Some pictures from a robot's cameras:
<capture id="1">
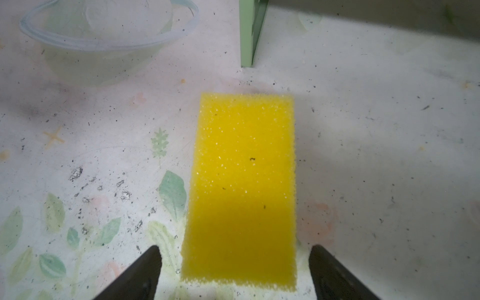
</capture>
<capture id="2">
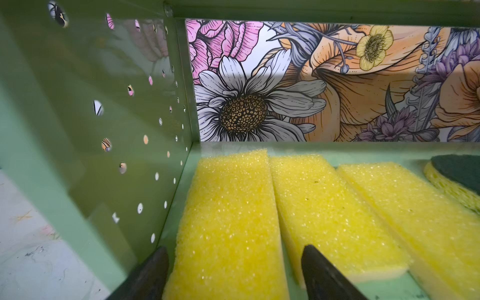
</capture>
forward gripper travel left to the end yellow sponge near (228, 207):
0.030 m.
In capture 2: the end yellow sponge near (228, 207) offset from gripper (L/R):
Left: 0.004 m.
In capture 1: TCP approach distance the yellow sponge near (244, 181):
0.029 m.
